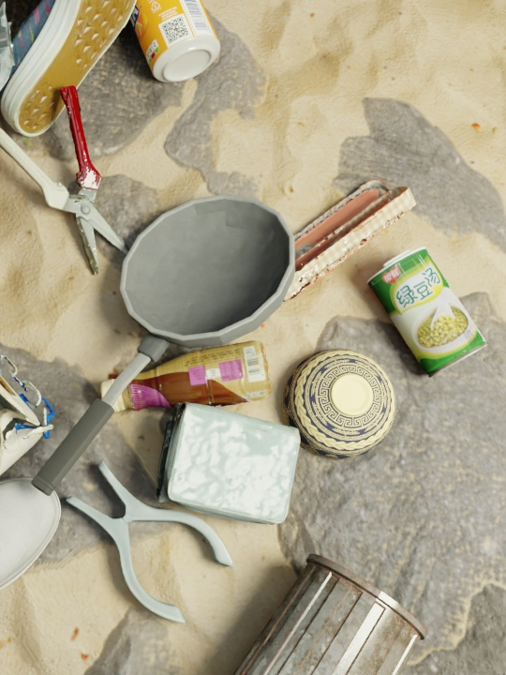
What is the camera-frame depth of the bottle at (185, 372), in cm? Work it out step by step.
Opposite edges: (115, 407), (270, 380)
True size parallel to the image plane ≈ 15.6 cm
Apparent size = √((270 − 115)² + (407 − 380)²) = 157 px
Focal length ≈ 860 px
Depth = focal length × true size ÷ apparent size = 860 × 15.6 ÷ 157 = 85.5 cm
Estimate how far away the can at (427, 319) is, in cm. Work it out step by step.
Opposite edges: (394, 257), (461, 360)
True size parallel to the image plane ≈ 12.5 cm
Apparent size = √((461 − 394)² + (360 − 257)²) = 123 px
Depth = focal length × true size ÷ apparent size = 860 × 12.5 ÷ 123 = 87.4 cm
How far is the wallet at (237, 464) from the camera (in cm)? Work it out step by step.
Opposite edges: (163, 451), (295, 475)
True size parallel to the image plane ≈ 12.9 cm
Apparent size = √((295 − 163)² + (475 − 451)²) = 134 px
Depth = focal length × true size ÷ apparent size = 860 × 12.9 ÷ 134 = 82.8 cm
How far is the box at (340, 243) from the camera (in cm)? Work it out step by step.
Opposite edges: (285, 297), (414, 199)
True size parallel to the image plane ≈ 16.9 cm
Apparent size = √((414 − 285)² + (297 − 199)²) = 162 px
Depth = focal length × true size ÷ apparent size = 860 × 16.9 ÷ 162 = 89.7 cm
